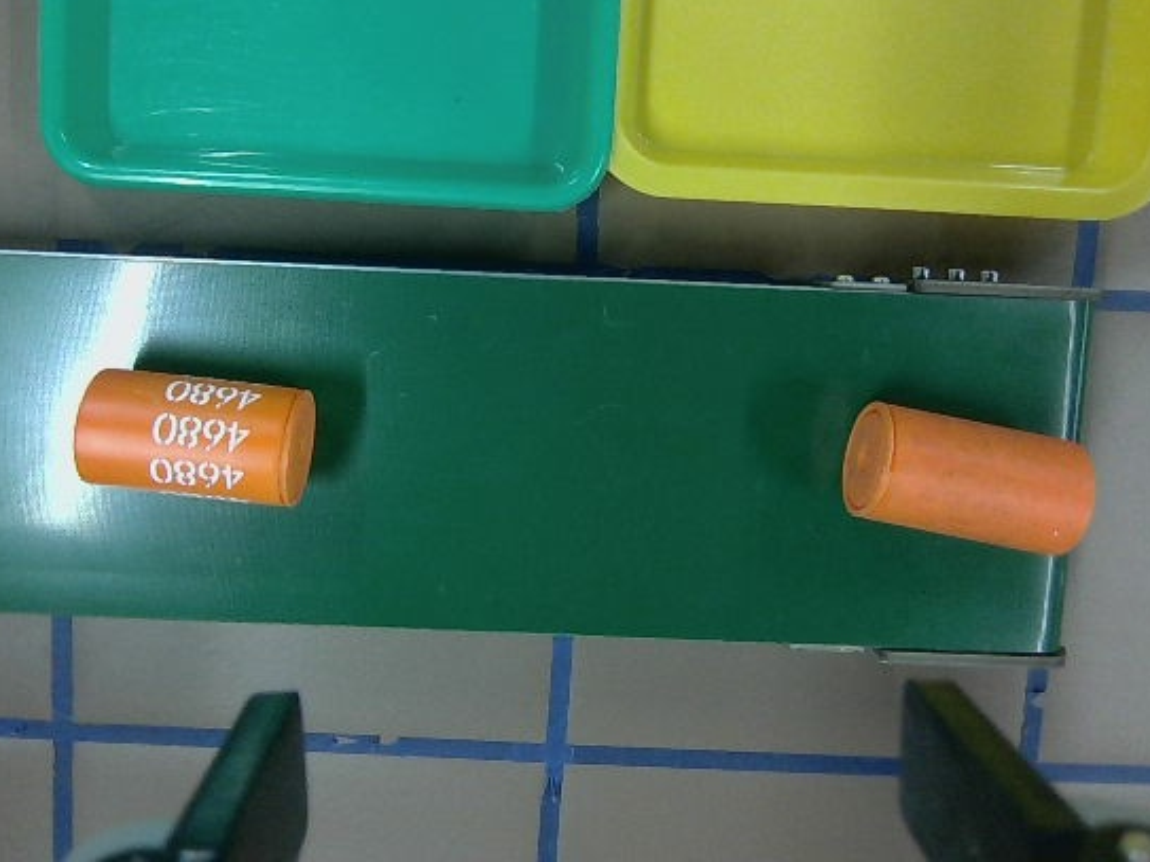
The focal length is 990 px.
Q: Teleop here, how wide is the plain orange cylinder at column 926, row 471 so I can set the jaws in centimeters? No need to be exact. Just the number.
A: 5
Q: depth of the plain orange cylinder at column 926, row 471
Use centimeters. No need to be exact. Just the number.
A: 38
